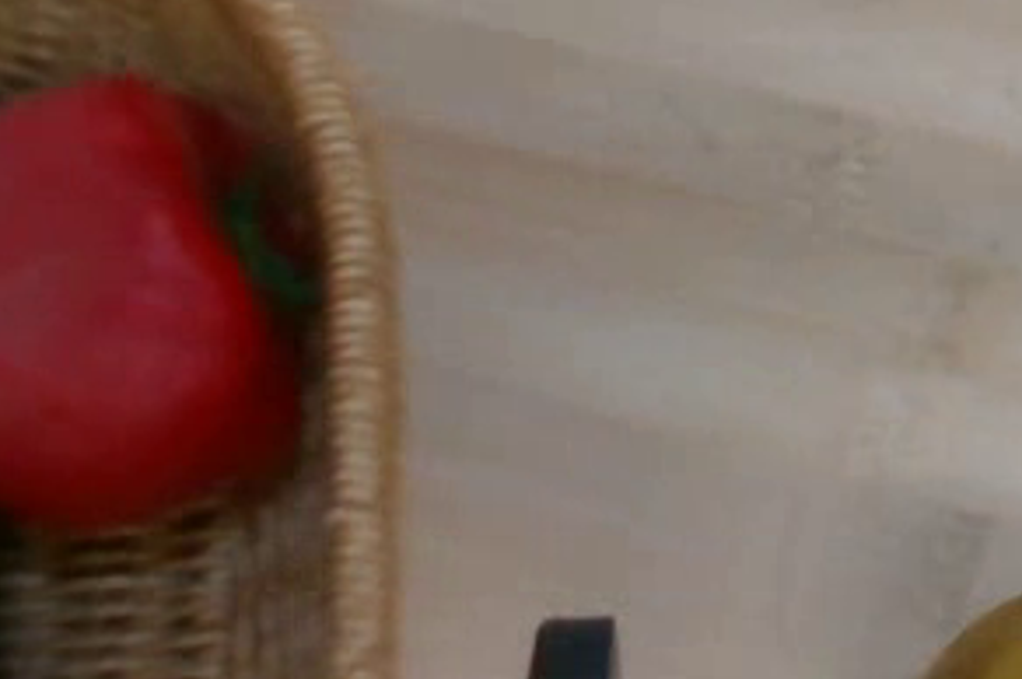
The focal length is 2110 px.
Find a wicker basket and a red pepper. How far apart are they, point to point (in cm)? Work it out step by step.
Wicker basket: pixel (190, 670), depth ~ 37.9 cm
Red pepper: pixel (75, 267), depth ~ 33.6 cm
Gap across the image ~ 7.2 cm
Depth gap = 37.9 - 33.6 = 4.3 cm
Distance = sqrt(gap across the image**2 + depth gap**2) = sqrt(7.2**2 + 4.3**2) = 8.4 cm
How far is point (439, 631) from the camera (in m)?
0.384
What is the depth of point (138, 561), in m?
0.388
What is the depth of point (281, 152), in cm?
36.4
